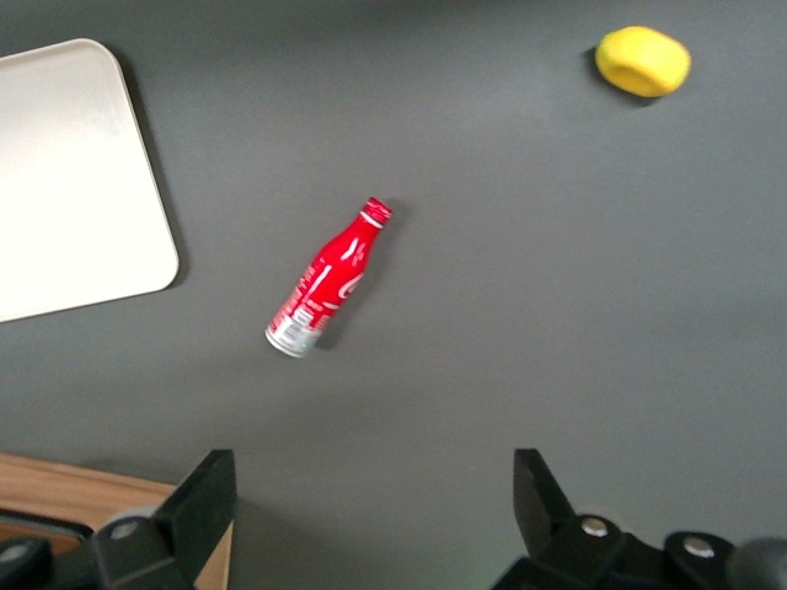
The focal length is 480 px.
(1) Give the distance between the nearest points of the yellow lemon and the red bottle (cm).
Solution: 23.7
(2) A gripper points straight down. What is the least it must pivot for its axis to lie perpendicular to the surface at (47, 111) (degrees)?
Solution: 2
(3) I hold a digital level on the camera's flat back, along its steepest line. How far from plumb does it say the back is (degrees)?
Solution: 77
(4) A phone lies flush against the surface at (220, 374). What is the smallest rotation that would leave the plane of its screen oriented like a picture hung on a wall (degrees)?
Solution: 90
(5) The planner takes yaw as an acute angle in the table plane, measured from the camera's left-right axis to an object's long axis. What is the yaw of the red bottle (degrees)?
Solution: 54
